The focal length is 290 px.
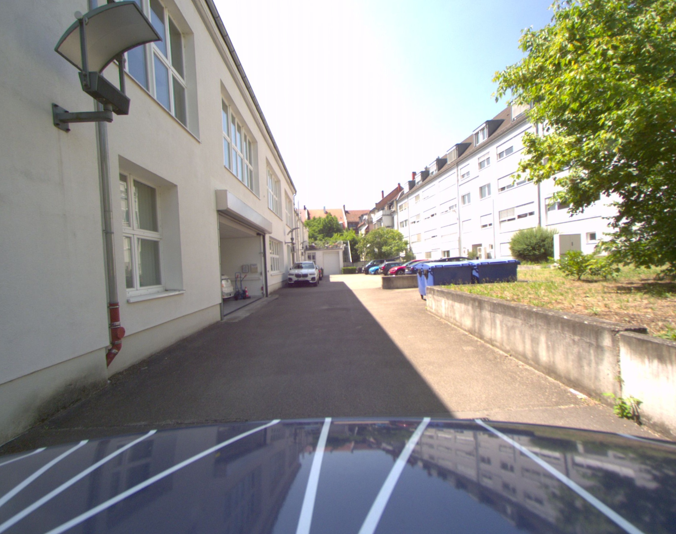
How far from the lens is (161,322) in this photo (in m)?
5.36

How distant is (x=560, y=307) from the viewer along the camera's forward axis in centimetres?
493

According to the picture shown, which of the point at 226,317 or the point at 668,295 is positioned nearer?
the point at 668,295

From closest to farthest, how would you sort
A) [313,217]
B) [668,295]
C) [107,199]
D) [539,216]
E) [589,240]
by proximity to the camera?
1. [107,199]
2. [668,295]
3. [589,240]
4. [539,216]
5. [313,217]

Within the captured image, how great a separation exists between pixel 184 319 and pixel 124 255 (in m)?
1.81

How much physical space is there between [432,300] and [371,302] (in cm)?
449

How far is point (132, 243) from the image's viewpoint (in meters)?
5.26

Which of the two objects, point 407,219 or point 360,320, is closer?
point 360,320

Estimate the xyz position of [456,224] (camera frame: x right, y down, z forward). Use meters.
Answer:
(14.28, -5.15, 36.33)

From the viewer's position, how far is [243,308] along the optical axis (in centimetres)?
1153

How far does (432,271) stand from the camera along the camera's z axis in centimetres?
826

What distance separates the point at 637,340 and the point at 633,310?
183cm

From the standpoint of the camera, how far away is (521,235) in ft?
64.9

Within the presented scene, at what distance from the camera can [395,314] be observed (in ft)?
29.0

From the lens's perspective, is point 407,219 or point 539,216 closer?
point 539,216

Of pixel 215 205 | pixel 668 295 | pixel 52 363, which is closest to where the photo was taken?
pixel 52 363

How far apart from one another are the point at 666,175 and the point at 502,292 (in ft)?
11.2

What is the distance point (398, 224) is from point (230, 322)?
50.4 metres

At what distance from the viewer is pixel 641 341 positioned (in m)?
3.05

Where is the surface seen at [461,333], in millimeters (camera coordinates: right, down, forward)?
(2480, 1348, 6000)

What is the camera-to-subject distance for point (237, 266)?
47.3ft

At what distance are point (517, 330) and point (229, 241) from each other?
13.1 m

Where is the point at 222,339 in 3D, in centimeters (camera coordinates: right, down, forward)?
(-274, 169, 671)
